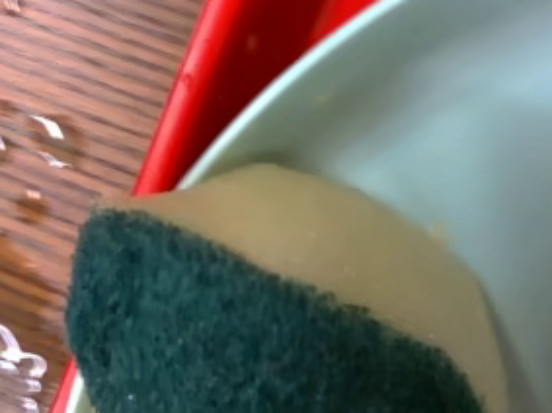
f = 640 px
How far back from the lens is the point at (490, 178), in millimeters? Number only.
88
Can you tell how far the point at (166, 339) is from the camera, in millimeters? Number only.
61
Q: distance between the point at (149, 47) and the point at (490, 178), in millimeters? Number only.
53
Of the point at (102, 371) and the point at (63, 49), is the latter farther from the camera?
yes
